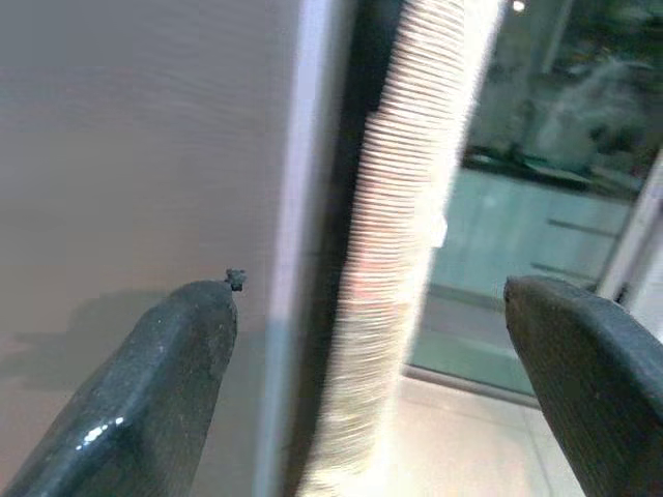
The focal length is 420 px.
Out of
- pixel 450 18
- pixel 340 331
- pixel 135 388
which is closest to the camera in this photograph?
pixel 135 388

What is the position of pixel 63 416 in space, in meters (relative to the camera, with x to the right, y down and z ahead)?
(-0.036, 0.022, 0.056)

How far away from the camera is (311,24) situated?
101mm

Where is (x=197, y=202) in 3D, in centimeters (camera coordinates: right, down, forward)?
(-4.0, -1.4, 12.2)

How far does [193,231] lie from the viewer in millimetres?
126

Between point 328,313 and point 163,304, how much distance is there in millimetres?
65

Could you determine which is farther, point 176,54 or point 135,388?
point 176,54

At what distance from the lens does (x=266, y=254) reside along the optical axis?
12.8 centimetres

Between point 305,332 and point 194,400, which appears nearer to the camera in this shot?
point 194,400

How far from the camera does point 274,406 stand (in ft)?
0.495

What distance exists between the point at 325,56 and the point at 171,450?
9.0 cm

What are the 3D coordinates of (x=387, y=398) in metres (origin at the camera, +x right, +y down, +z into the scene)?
(0.020, 0.056, 0.159)

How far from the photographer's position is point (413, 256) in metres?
0.131

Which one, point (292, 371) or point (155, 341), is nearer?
point (155, 341)

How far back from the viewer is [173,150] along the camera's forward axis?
0.116m

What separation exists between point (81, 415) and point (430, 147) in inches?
3.89

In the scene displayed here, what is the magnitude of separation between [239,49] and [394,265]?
0.073 meters

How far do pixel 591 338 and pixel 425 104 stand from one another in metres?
0.065

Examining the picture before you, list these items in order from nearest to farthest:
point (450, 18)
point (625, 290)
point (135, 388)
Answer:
point (135, 388), point (450, 18), point (625, 290)

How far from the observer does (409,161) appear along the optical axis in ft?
0.373

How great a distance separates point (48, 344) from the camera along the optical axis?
15.2 cm

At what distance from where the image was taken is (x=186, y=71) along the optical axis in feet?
0.350
